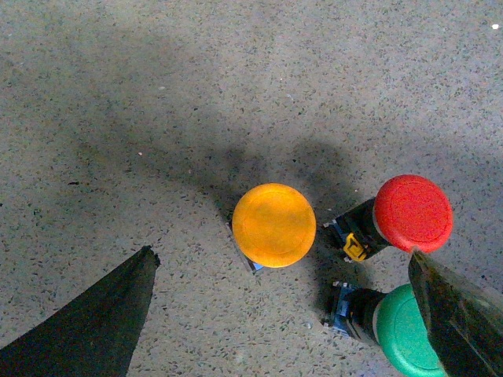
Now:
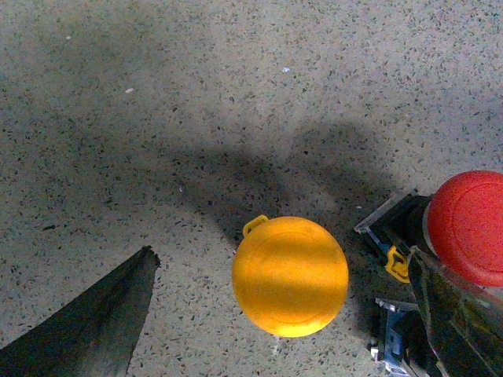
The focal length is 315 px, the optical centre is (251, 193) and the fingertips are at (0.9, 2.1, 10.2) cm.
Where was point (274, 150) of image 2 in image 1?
[269, 154]
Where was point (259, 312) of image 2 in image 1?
[250, 243]
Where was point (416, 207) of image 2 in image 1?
[370, 204]
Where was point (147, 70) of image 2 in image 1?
[178, 75]
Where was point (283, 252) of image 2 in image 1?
[272, 205]
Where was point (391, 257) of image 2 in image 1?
[348, 240]
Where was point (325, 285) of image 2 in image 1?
[299, 232]
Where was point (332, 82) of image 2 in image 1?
[322, 111]
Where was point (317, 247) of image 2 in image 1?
[296, 206]
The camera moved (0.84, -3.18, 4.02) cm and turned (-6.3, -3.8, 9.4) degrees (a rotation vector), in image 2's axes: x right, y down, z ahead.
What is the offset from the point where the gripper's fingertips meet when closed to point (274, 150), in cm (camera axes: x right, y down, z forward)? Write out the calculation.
Match in image 1: (269, 154)
Lens distortion: small
Without the rotation = (269, 154) rotated by (6.3, 3.8, -9.4) degrees = (281, 114)
Shift in y = 114 − 150 = -36 px
Pixels from centre = 114 − 193 = -79 px
Depth = (focal length × move down − pixels from centre × move ahead) / shift = (315 × (-3.18) − (-79) × 4.02) / (-36) = (-1001.7 − (-317.58)) / (-36) = -684.12 / (-36) = 19.0 cm
Right of the camera = (x − centre x) × depth / focal length = (274 − 251) × 19.0 / 315 = 1.4 cm
Down from the camera = (y − centre y) × depth / focal length = (150 − 193) × 19.0 / 315 = -2.6 cm
From the fingertips = (right, down, depth) − fingertips = (1.4, -2.6, 19.0) − (0.9, 2.1, 10.2) = (0.5, -4.7, 8.8) cm
If I closed now, would that point be between the fingertips? no
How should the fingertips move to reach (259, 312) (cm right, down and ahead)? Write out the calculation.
Match in image 1: (250, 243)
Lens distortion: small
Without the rotation = (250, 243) rotated by (6.3, 3.8, -9.4) degrees = (276, 206)
Shift in y = 206 − 312 = -106 px
Pixels from centre = 206 − 193 = 13 px
Depth = (focal length × move down − pixels from centre × move ahead) / shift = (315 × (-3.18) − 13 × 4.02) / (-106) = (-1001.7 − 52.26) / (-106) = -1053.96 / (-106) = 9.9 cm
Right of the camera = (x − centre x) × depth / focal length = (259 − 251) × 9.9 / 315 = 0.3 cm
Down from the camera = (y − centre y) × depth / focal length = (312 − 193) × 9.9 / 315 = 3.7 cm
From the fingertips = (right, down, depth) − fingertips = (0.3, 3.7, 9.9) − (0.9, 2.1, 10.2) = (-0.6, 1.6, -0.3) cm
If I closed now, would that point be between the fingertips? maybe
